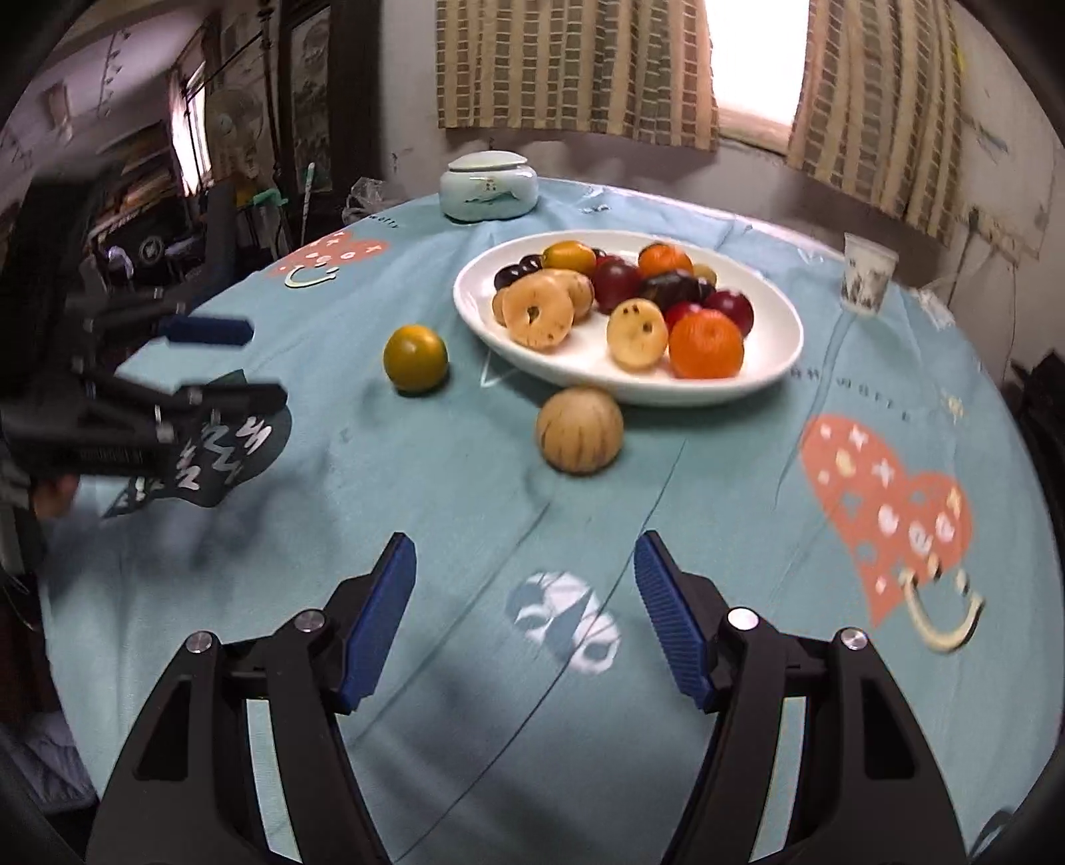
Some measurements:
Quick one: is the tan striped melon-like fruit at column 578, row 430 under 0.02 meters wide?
no
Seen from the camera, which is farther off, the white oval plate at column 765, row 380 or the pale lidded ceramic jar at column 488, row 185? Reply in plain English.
Of the two, the white oval plate at column 765, row 380 and the pale lidded ceramic jar at column 488, row 185, the farther is the pale lidded ceramic jar.
